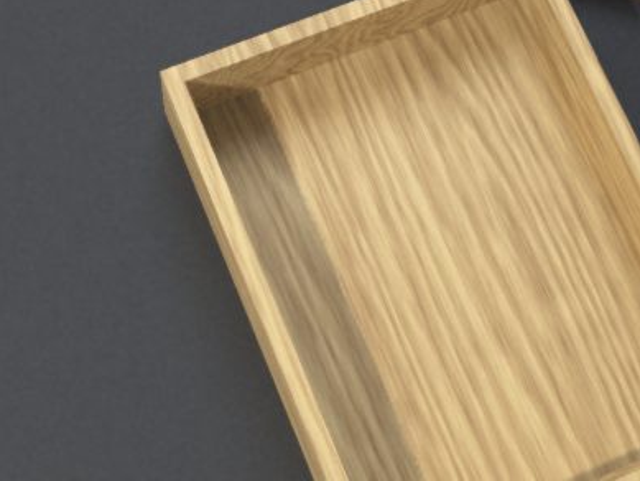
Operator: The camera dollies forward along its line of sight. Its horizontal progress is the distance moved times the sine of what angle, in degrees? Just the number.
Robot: 14
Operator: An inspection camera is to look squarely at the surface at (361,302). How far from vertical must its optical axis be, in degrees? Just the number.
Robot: 0
